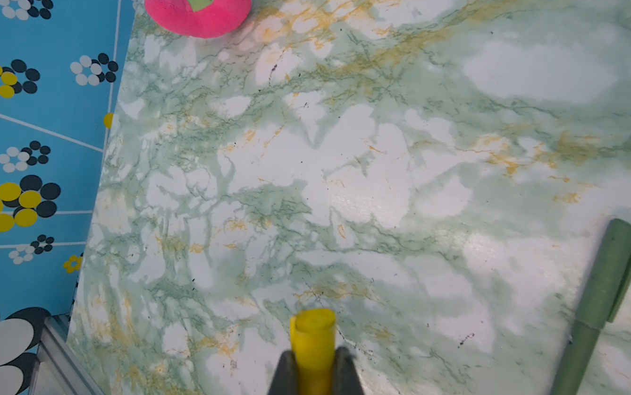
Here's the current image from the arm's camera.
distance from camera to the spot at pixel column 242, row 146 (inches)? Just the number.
13.6

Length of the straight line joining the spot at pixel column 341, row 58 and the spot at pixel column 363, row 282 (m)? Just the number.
0.189

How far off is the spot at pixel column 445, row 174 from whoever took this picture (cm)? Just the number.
23.8

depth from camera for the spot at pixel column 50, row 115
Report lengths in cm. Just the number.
49.7

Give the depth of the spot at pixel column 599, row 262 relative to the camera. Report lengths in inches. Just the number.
7.3

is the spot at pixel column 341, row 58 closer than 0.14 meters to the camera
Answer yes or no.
No

